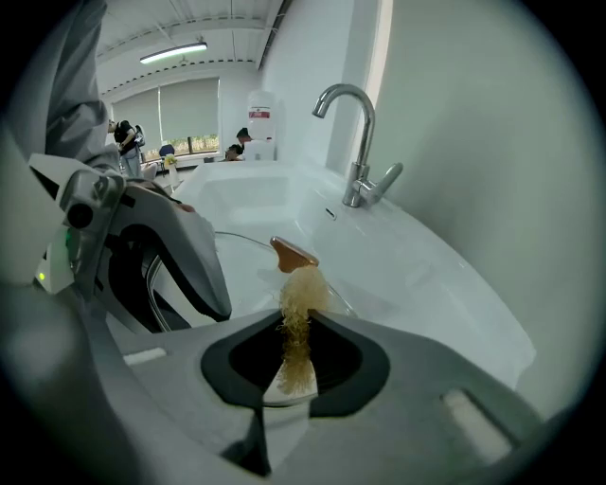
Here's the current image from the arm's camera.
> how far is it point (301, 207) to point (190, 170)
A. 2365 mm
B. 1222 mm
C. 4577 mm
C. 4577 mm
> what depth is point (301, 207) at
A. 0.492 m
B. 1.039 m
A. 0.492 m
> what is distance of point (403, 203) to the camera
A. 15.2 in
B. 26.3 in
A. 15.2 in
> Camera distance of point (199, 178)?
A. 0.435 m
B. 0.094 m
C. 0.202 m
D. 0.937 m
A. 0.435 m
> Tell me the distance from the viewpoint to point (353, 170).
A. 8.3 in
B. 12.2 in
B. 12.2 in
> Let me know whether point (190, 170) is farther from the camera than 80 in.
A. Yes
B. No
A. Yes
